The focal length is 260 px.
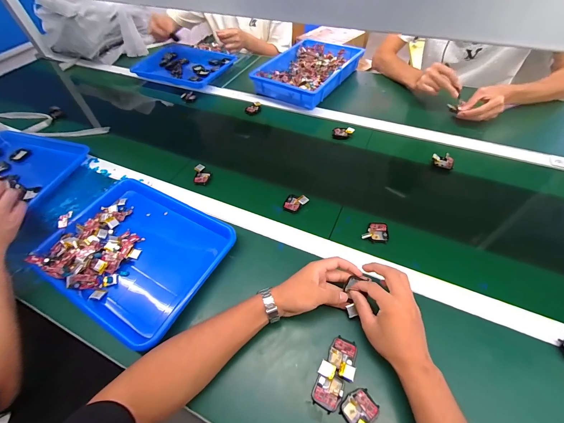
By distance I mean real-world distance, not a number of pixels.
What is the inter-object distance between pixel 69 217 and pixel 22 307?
0.18 m

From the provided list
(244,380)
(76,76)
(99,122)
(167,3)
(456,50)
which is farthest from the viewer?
(99,122)

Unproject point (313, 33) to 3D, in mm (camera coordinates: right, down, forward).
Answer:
(273, -1530, 2256)

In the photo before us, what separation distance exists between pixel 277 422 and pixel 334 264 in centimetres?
23.0

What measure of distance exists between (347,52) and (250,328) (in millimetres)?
942

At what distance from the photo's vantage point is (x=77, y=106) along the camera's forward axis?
4.075ft

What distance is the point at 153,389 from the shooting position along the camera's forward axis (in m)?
0.32

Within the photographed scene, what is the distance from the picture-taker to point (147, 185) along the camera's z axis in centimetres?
62.0

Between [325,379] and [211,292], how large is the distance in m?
0.24

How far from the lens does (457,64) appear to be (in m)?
0.86

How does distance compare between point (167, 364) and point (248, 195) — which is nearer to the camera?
point (167, 364)

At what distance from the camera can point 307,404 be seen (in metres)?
0.37

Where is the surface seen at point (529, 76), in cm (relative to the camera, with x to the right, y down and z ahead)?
(89.0, -48.7, 94.7)

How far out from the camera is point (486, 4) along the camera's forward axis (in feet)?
0.66

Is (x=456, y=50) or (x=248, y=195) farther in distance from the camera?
(x=456, y=50)

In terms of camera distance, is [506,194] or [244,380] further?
[506,194]

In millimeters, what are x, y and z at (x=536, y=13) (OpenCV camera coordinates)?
(185, -144, 191)

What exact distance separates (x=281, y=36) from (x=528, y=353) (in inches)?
46.44

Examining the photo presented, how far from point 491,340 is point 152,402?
0.49m

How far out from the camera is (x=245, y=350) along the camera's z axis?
40.7cm

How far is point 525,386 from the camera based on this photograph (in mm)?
373

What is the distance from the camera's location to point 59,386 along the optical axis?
0.54 metres

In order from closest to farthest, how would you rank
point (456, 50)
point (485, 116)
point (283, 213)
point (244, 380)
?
point (244, 380), point (283, 213), point (485, 116), point (456, 50)
